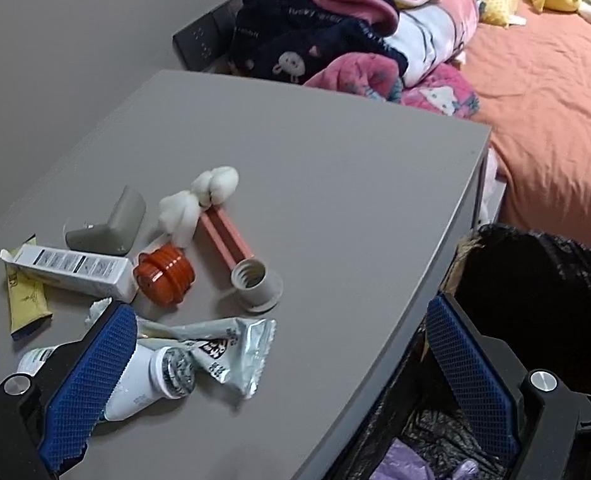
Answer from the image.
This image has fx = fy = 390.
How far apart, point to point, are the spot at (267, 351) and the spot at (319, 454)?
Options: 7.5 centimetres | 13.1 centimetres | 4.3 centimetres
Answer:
7.5 centimetres
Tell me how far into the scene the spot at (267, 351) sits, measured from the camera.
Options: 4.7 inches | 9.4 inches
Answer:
9.4 inches
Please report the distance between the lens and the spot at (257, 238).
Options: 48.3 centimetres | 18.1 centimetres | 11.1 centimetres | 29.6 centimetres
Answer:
29.6 centimetres
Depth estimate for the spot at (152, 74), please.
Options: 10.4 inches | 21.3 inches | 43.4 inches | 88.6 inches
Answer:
21.3 inches
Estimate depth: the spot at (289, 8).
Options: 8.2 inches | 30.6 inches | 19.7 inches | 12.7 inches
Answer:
19.7 inches
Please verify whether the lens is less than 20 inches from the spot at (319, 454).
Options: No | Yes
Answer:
Yes
